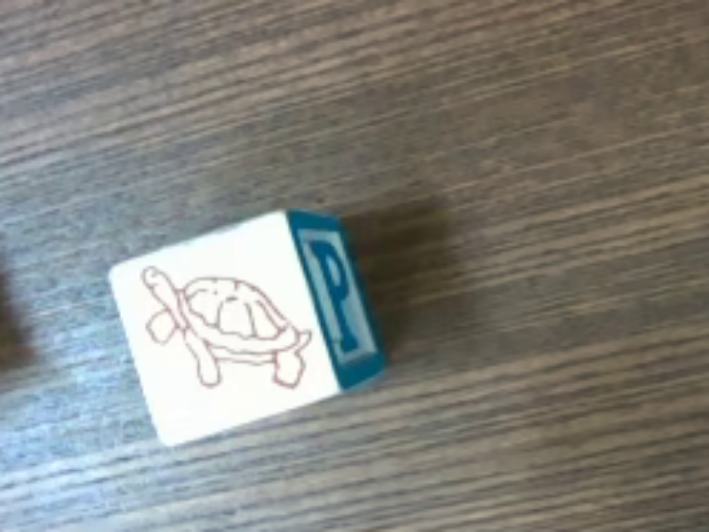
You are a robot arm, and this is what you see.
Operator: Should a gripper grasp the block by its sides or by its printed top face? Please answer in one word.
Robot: Sides.
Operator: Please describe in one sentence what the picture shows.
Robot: The picture shows a toy block, with a line drawing of a turtle on its white top face and the letter P on a blue side, resting on a surface with a streaked wood-grain pattern.
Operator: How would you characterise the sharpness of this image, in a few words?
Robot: Somewhat soft and slightly blurry.
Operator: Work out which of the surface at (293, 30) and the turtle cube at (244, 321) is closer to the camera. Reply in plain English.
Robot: Looks like the turtle cube at (244, 321).
